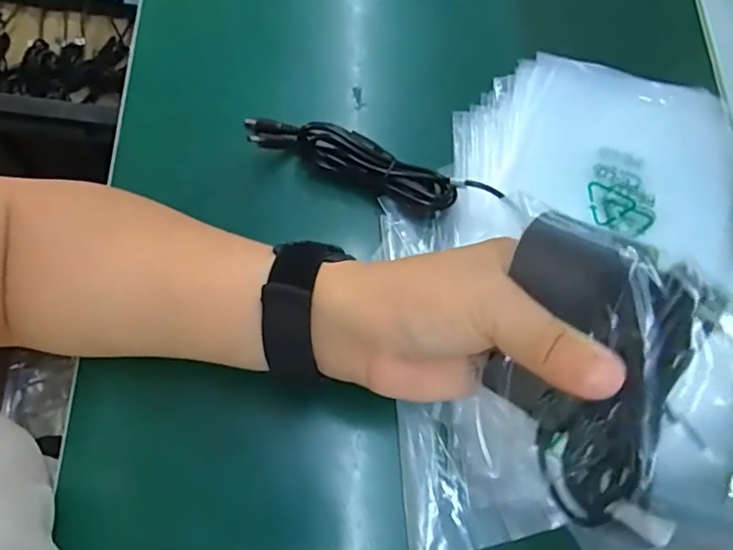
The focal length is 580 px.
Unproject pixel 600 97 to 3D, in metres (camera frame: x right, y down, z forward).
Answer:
(0.154, -0.118, 0.396)

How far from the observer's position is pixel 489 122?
15.05 inches

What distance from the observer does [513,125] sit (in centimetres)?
38.2

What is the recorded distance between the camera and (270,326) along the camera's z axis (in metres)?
0.243

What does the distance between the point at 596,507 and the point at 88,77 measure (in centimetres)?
73.9

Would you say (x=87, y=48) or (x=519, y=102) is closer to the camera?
(x=519, y=102)

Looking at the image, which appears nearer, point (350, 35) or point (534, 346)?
point (534, 346)

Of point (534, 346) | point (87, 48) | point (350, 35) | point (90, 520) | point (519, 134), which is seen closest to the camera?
point (534, 346)

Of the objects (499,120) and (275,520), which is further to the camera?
(499,120)

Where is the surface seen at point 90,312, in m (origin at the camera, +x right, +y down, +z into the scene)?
(-0.128, 0.018, 0.257)

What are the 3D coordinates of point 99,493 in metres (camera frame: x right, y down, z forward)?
(-0.143, 0.117, 0.298)

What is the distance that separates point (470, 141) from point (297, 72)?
32.7 centimetres

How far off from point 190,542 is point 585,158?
1.083 feet

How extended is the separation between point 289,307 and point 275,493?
14.3 cm

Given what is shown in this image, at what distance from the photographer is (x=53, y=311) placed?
25.2 cm

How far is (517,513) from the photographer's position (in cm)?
30.4

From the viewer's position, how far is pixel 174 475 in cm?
31.4

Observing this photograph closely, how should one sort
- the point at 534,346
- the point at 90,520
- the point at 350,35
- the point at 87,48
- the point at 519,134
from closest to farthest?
the point at 534,346
the point at 90,520
the point at 519,134
the point at 350,35
the point at 87,48

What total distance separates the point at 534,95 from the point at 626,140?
0.215 feet

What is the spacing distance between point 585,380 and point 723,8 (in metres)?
0.392

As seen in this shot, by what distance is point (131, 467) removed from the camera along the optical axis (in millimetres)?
307

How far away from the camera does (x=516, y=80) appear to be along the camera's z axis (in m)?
0.390

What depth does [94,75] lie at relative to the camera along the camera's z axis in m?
0.707
